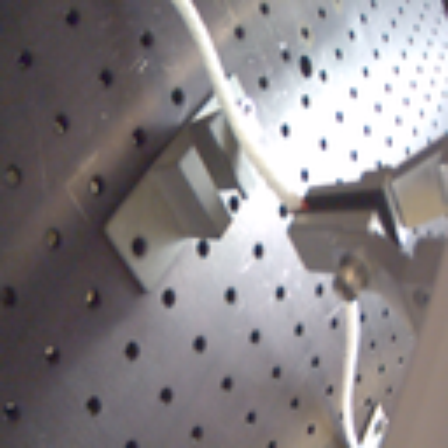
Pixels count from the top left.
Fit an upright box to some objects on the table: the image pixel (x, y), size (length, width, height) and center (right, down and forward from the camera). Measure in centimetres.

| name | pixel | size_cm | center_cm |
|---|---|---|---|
| gray metal bracket | [176, 201] | [7.0, 3.0, 2.9] | [-1.3, -1.2, 15.3] |

